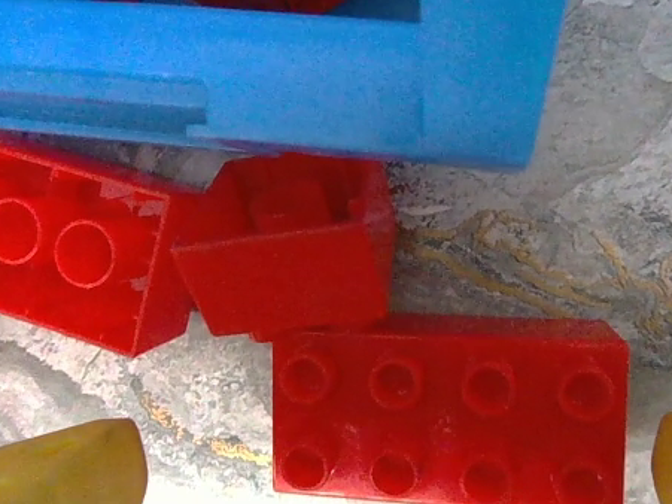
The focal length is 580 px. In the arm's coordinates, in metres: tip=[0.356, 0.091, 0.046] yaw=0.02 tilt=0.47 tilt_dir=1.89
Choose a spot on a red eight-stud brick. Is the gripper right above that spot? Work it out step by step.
Red eight-stud brick: pixel (452, 415)
Where the gripper would land: (408, 424)
Error right in the picture ≈ 0.008 m
Error up in the picture ≈ 0.002 m
Picture right, in the arm's axes = (cos(yaw), sin(yaw)) = (cos(0.02), sin(0.02)) = (1.000, 0.020)
Picture up, in the arm's axes = (-sin(yaw), cos(yaw)) = (-0.020, 1.000)
Move = error right * picture right + error up * picture up = 0.008 * (1.000, 0.020) + 0.002 * (-0.020, 1.000) = (0.008, 0.002) m
Goal = tip + move = (0.356, 0.091) + (0.008, 0.002) = (0.364, 0.093) m
Length of the move = sqrt(0.008^2 + 0.002^2) = 0.008 m
Lined up (within 0.02 m)? 0.008 < 0.02, so yes
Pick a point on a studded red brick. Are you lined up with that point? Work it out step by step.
Studded red brick: pixel (27, 246)
Where the gripper would land: (408, 424)
Error right in the picture ≈ -0.074 m
Error up in the picture ≈ 0.032 m
Picture right, in the arm's axes = (cos(yaw), sin(yaw)) = (cos(0.02), sin(0.02)) = (1.000, 0.020)
Picture up, in the arm's axes = (-sin(yaw), cos(yaw)) = (-0.020, 1.000)
Move = error right * picture right + error up * picture up = -0.074 * (1.000, 0.020) + 0.032 * (-0.020, 1.000) = (-0.075, 0.031) m
Goal = tip + move = (0.356, 0.091) + (-0.075, 0.031) = (0.281, 0.122) m
Length of the move = sqrt((-0.075)^2 + 0.031^2) = 0.081 m
Lined up (within 0.02 m)? 0.081 >= 0.02, so no
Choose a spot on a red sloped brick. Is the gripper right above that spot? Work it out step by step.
Red sloped brick: pixel (288, 246)
Where the gripper would land: (408, 424)
Error right in the picture ≈ -0.016 m
Error up in the picture ≈ 0.032 m
Picture right, in the arm's axes = (cos(yaw), sin(yaw)) = (cos(0.02), sin(0.02)) = (1.000, 0.020)
Picture up, in the arm's axes = (-sin(yaw), cos(yaw)) = (-0.020, 1.000)
Move = error right * picture right + error up * picture up = -0.016 * (1.000, 0.020) + 0.032 * (-0.020, 1.000) = (-0.017, 0.032) m
Goal = tip + move = (0.356, 0.091) + (-0.017, 0.032) = (0.339, 0.123) m
Length of the move = sqrt((-0.017)^2 + 0.032^2) = 0.036 m
Lined up (within 0.02 m)? 0.036 >= 0.02, so no
